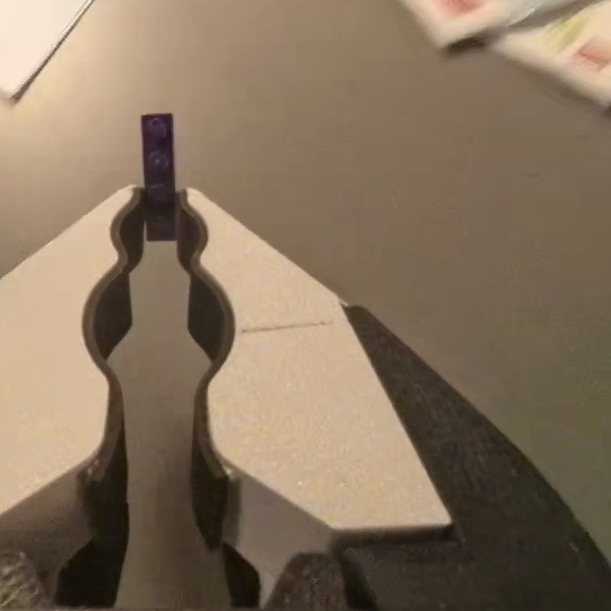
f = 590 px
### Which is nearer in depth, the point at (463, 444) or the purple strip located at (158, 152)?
The point at (463, 444).

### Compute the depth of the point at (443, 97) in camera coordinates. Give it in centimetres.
Roughly 24.2 cm.

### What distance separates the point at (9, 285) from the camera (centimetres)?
Roughly 9.1 cm.

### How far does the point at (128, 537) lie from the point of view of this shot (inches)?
Roughly 6.2 in.

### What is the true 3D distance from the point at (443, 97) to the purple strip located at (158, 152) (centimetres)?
Roughly 14.2 cm.

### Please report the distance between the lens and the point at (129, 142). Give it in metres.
Roughly 0.195 m.

